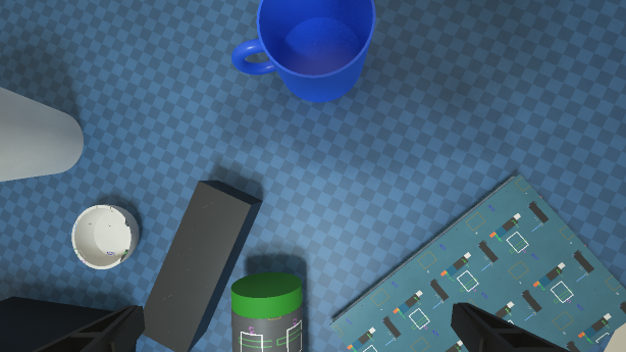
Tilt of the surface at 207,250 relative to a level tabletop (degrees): 0
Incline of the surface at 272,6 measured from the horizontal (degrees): 89
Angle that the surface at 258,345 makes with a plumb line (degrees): 89
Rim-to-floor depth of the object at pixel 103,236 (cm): 1.7
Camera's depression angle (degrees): 86
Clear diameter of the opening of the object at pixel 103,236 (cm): 5.4
